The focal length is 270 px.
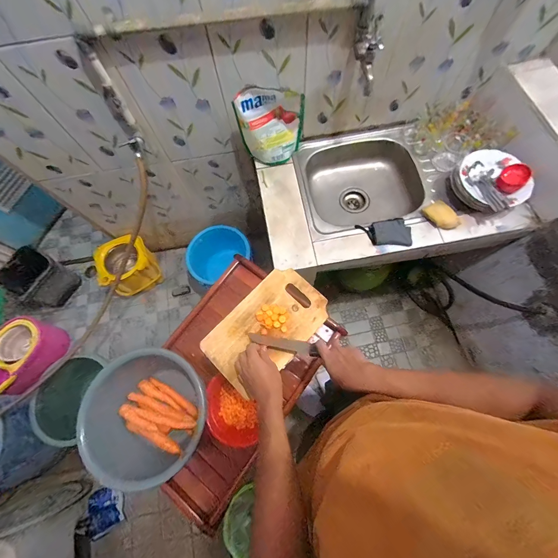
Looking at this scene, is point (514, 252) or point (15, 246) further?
point (15, 246)

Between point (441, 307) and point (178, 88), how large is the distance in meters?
1.475

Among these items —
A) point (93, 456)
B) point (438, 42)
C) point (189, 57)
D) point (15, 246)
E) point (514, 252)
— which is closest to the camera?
point (93, 456)

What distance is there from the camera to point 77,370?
124.6cm

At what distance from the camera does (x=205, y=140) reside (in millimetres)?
905

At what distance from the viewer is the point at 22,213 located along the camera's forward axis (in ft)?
4.967

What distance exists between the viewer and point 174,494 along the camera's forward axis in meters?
0.687

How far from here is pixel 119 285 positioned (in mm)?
1424

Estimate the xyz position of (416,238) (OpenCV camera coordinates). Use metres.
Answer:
(0.429, -0.125, 0.836)

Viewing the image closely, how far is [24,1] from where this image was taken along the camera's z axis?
54.2 cm

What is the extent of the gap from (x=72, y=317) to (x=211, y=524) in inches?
51.84

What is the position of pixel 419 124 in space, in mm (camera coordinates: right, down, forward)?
(480, -525, 911)

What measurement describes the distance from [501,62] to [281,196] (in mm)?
769

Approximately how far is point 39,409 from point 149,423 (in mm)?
745

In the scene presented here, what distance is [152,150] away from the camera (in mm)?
910

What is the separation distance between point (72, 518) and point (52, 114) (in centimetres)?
145.9

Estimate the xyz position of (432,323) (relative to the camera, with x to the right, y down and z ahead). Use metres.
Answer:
(0.816, 0.237, 1.422)

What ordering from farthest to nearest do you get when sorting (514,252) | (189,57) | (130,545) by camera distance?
(130,545)
(514,252)
(189,57)

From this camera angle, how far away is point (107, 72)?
0.665 metres

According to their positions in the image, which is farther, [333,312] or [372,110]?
[333,312]

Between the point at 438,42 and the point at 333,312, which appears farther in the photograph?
the point at 333,312

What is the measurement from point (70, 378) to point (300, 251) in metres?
1.200

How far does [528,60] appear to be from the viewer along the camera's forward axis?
806mm
